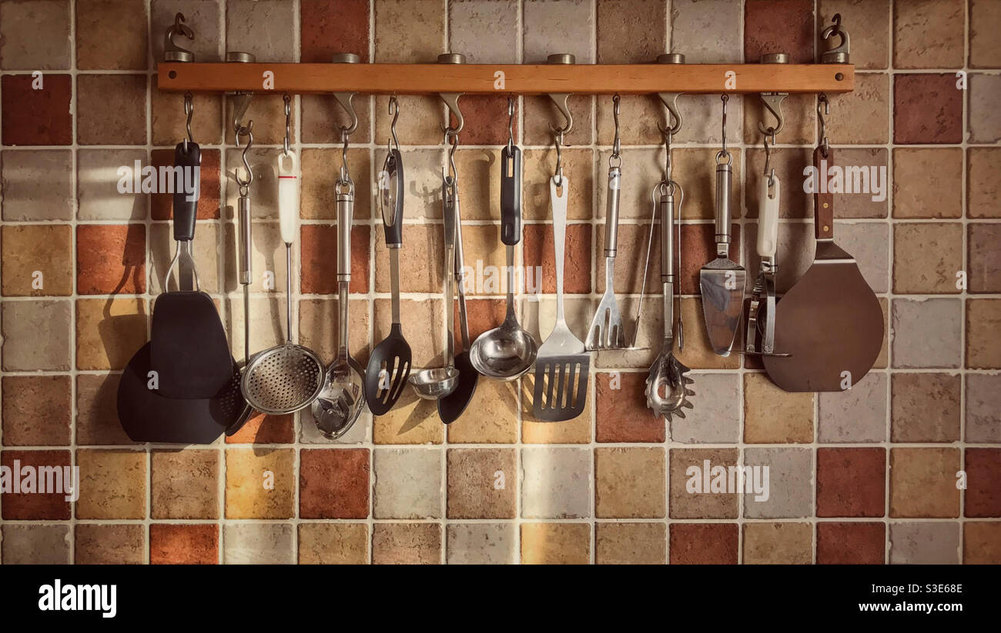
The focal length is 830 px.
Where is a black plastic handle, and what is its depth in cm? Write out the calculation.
Position in the image: (510, 195)
Endpoints: (510, 245), (511, 145)
Apparent size = sqrt((511 - 510)**2 + (245 - 145)**2) = 100 px
Real size ~ 13.3 cm
Depth = focal length * real size / apparent size = 830 * 13.3 / 100 = 110.4 cm
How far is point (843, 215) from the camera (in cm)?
114.5
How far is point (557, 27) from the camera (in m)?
1.140
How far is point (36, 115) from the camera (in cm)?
114.2
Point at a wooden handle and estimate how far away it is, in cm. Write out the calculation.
Position in the image: (823, 196)
Endpoints: (820, 148), (824, 239)
Apparent size = sqrt((824 - 820)**2 + (239 - 148)**2) = 91 px
Real size ~ 12.3 cm
Depth = focal length * real size / apparent size = 830 * 12.3 / 91 = 112.2 cm
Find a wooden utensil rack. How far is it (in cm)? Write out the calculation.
Position in the image: (513, 77)
Endpoints: (157, 72), (853, 82)
Apparent size = sqrt((853 - 157)**2 + (82 - 72)**2) = 696 px
Real size ~ 92.2 cm
Depth = focal length * real size / apparent size = 830 * 92.2 / 696 = 110.0 cm
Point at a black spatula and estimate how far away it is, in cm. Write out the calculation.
Position in the image: (187, 308)
Endpoints: (183, 144), (191, 396)
Apparent size = sqrt((191 - 183)**2 + (396 - 144)**2) = 252 px
Real size ~ 33.9 cm
Depth = focal length * real size / apparent size = 830 * 33.9 / 252 = 111.7 cm
